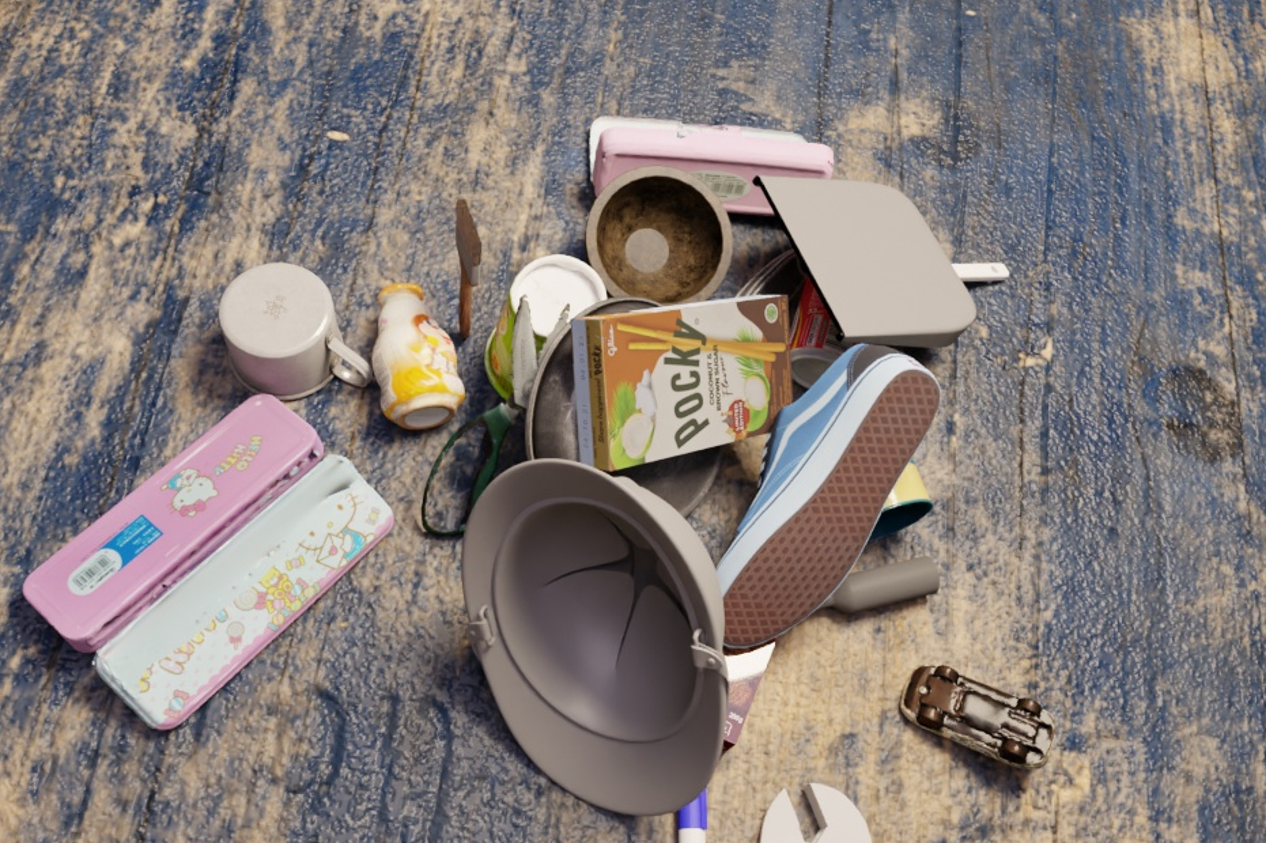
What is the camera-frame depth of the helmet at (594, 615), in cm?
84.0
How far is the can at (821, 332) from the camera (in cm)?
102.9
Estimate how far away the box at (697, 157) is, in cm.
107.7
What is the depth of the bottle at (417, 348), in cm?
94.5
